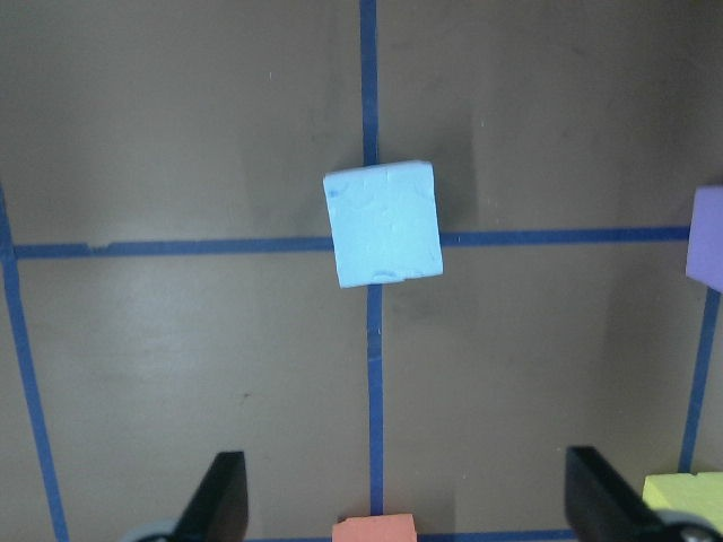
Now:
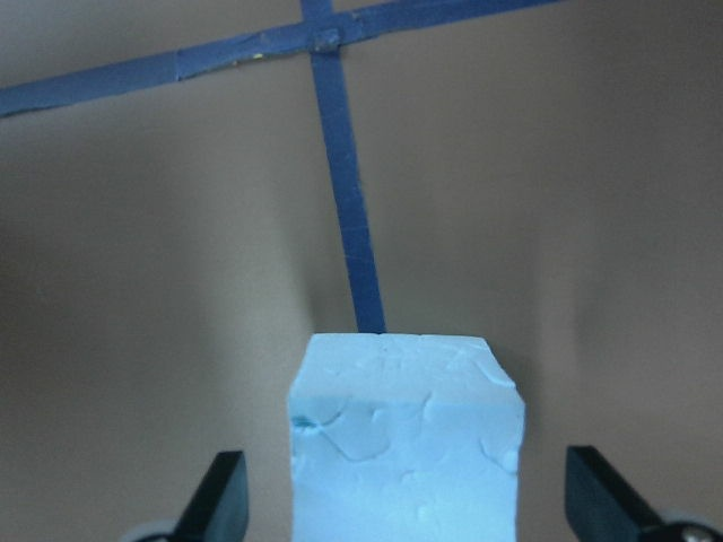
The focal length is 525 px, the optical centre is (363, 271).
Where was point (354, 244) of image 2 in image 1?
out of view
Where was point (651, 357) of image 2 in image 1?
[127, 72]
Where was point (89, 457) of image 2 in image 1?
out of view
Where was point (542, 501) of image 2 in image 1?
[68, 157]
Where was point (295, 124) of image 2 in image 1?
out of view
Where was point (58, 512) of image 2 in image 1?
out of view
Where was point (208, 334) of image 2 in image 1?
out of view
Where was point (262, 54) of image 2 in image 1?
out of view
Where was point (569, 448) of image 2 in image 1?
on the gripper
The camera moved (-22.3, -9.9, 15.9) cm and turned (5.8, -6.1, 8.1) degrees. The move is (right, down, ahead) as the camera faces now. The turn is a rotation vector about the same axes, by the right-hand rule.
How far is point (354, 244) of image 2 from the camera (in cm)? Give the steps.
Same point in image 1: out of view, so can't triangulate
Depth ~ 18.3 cm
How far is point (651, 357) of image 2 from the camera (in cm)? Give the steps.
Same point in image 1: (127, 72)
Lens distortion: small
Without the rotation = (127, 72) rotated by (-5.8, 6.1, -8.1) degrees = (177, 166)
Disparity in x = 177 - 651 = -474 px
Pixels from centre = 177 - 363 = -186 px
Depth = (focal length * move right - pixels from centre * move ahead) / disparity = (525 * (-22.3) - (-186) * 15.9) / (-474) = (-11707.5 - (-2957.4)) / (-474) = -8750.1 / (-474) = 18.5 cm
